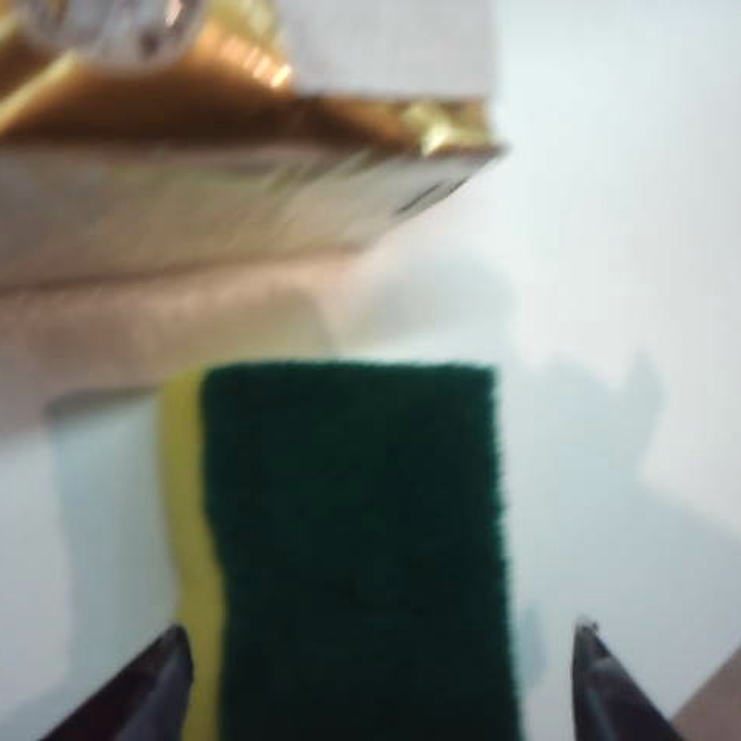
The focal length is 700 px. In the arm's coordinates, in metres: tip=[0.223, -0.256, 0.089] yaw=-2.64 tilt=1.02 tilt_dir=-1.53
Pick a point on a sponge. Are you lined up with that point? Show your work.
Sponge: at (351, 541)
Spot straight below the gripper: (245, 645)
Gap right in the image ≈ 0.015 m
Gap up in the image ≈ 0.020 m
Image right, in the arm's axes = (cos(yaw), sin(yaw)) = (cos(-2.64), sin(-2.64)) = (-0.877, -0.481)
Image up, in the arm's axes = (-sin(yaw), cos(yaw)) = (0.481, -0.877)
Move = gap right · image right + gap up · image up = 0.015 · (-0.877, -0.481) + 0.020 · (0.481, -0.877) = (-0.004, -0.025) m
Goal = tip + move = (0.223, -0.256) + (-0.004, -0.025) = (0.219, -0.281) m
Length of the move = √((-0.004)² + (-0.025)²) = 0.025 m
Lined up (within 0.02 m)? 0.025 ≥ 0.02, so no
